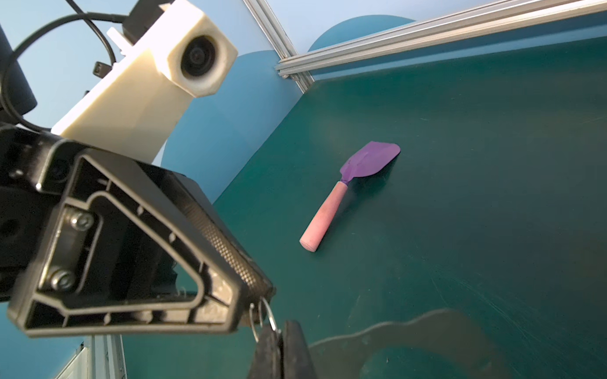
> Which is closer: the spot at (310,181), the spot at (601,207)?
spot at (601,207)
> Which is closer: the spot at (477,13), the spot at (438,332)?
spot at (438,332)
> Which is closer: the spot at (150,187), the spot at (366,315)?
spot at (150,187)
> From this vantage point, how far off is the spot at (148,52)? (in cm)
11.5
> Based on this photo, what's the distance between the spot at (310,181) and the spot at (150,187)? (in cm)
42.8
